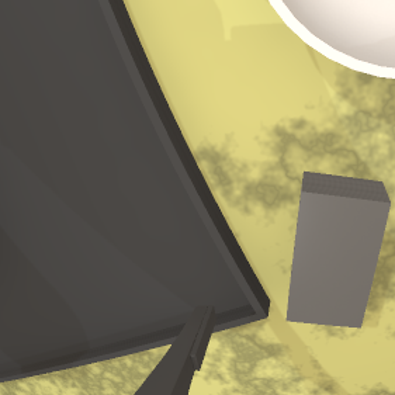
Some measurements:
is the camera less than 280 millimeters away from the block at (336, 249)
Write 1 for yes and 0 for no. 1
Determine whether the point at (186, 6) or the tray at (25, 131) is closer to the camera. the point at (186, 6)
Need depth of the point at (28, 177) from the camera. 17.1 centimeters
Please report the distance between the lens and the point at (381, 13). 10.7 centimeters
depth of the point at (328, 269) 13.1 centimeters
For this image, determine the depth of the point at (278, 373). 18.3 centimeters
